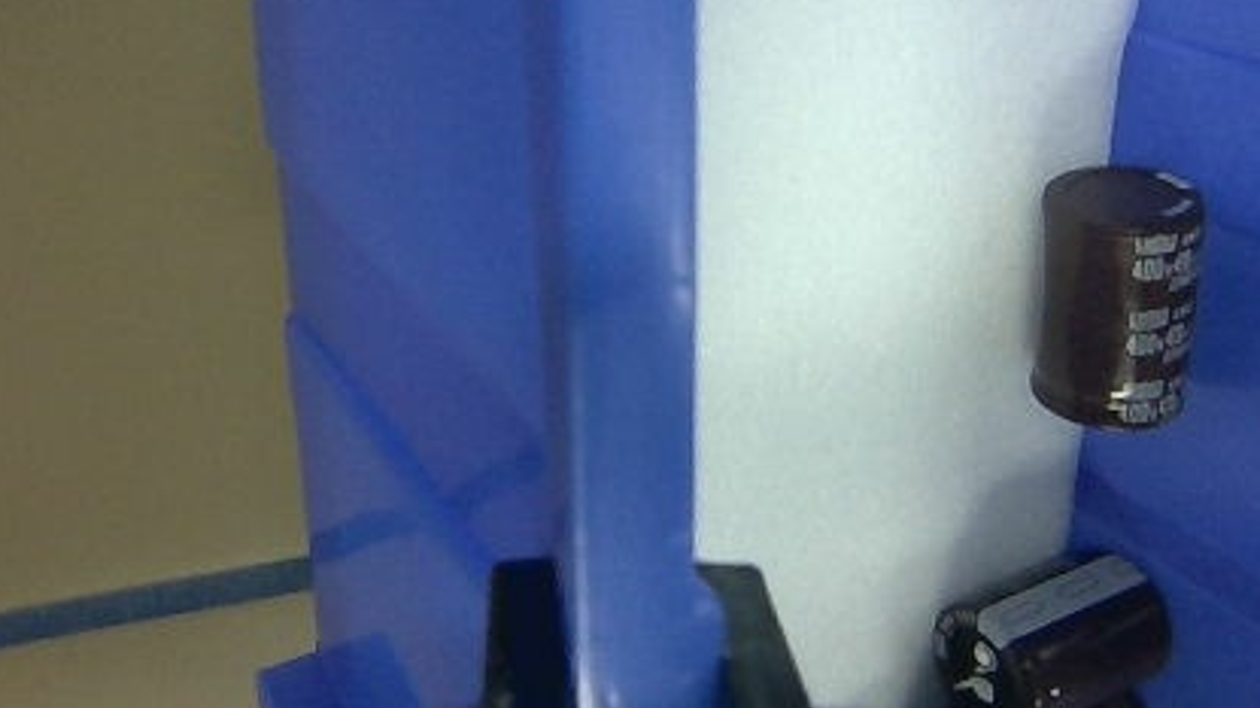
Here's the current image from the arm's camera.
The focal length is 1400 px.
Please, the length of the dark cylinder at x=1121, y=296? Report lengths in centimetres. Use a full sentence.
The length of the dark cylinder at x=1121, y=296 is about 4.8 cm.
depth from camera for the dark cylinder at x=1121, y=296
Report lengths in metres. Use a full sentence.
Relative to the camera, the dark cylinder at x=1121, y=296 sits at a depth of 0.252 m.
